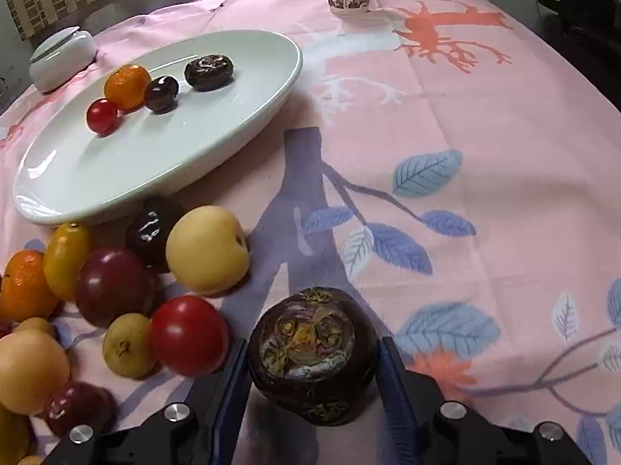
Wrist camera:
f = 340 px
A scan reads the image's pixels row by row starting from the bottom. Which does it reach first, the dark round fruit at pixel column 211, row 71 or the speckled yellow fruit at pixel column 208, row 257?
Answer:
The speckled yellow fruit.
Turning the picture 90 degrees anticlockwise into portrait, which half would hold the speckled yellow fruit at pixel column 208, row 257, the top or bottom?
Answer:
Bottom.
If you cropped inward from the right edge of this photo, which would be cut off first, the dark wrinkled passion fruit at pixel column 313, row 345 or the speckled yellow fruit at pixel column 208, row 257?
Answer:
The dark wrinkled passion fruit.
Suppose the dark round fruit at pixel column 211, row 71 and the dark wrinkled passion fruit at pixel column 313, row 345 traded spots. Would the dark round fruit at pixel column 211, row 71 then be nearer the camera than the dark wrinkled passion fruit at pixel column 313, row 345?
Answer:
Yes.
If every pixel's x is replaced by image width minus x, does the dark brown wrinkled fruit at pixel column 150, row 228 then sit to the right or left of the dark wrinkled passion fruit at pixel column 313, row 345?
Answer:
Right.
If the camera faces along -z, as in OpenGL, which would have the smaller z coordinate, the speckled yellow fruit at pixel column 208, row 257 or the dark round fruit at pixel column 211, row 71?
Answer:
The dark round fruit.
